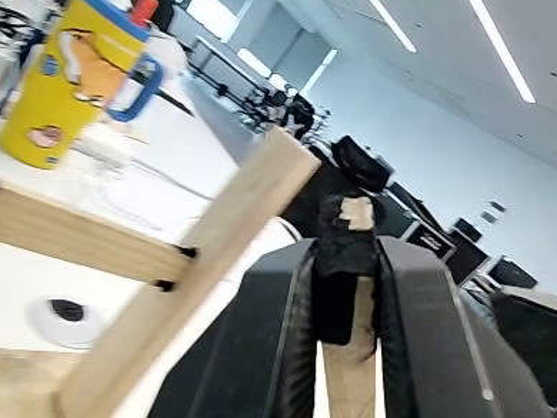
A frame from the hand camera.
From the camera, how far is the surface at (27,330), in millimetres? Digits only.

343

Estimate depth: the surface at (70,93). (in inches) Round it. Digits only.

21

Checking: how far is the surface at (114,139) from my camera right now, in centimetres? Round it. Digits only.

74

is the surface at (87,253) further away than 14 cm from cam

Yep

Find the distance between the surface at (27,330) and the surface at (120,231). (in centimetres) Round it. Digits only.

17

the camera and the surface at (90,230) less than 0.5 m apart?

Yep

